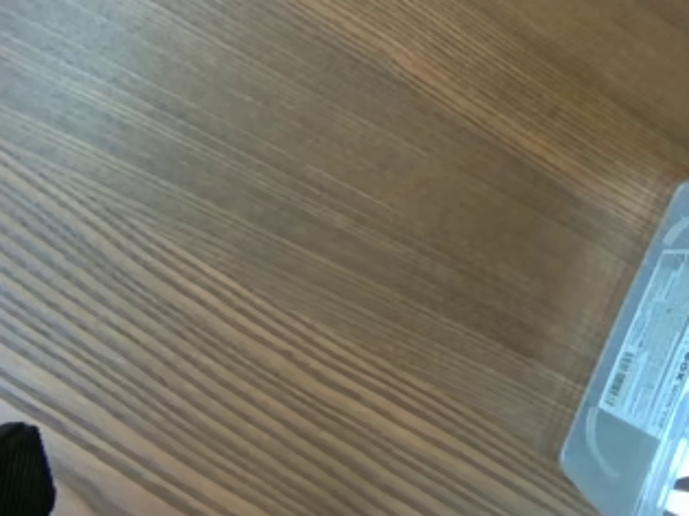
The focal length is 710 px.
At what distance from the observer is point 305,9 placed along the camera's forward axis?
1.062 ft

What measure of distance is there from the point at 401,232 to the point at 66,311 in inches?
6.04

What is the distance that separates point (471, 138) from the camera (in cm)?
33.6

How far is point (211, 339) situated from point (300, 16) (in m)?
0.15

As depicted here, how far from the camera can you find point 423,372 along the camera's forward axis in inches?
13.44

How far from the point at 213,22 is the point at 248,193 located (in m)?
0.08

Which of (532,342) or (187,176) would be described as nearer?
(187,176)

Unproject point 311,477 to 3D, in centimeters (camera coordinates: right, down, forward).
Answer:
(-1.5, 10.2, 33.9)

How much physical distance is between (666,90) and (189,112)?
23.5 centimetres

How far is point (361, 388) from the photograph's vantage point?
338mm

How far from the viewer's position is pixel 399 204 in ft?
1.10

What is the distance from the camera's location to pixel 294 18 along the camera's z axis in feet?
1.06

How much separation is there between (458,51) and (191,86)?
0.413 ft

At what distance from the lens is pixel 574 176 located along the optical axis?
34.3cm

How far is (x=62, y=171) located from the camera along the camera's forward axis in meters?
0.32

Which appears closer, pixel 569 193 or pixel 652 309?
pixel 652 309

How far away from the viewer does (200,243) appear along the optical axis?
1.069ft

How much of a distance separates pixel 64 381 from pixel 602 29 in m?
0.30

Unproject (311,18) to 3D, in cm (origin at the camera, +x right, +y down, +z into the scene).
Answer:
(-1.5, -11.1, 32.4)

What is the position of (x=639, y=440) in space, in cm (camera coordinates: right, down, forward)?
(11.8, 7.3, 28.1)

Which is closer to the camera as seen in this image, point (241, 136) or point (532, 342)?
point (241, 136)
